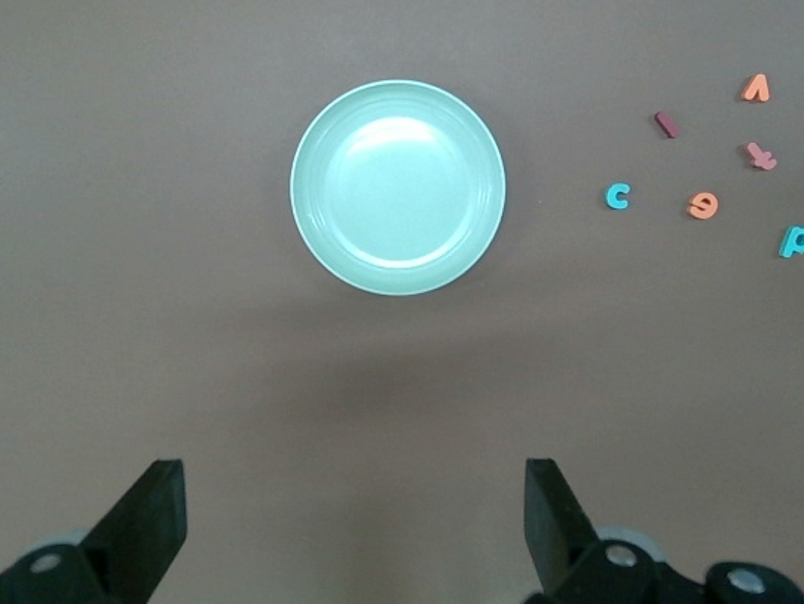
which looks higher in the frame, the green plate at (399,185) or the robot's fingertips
the green plate at (399,185)
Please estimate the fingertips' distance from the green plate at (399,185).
0.406 m
